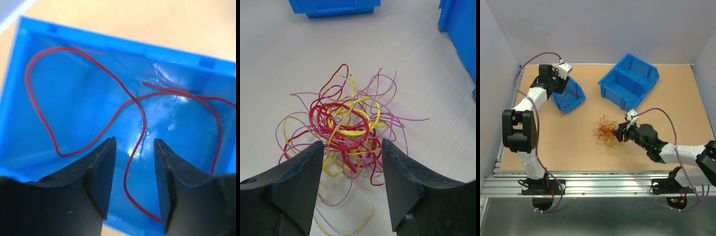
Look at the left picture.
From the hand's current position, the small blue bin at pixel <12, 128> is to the left.
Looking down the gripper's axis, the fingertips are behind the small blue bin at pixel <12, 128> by 3.0 cm.
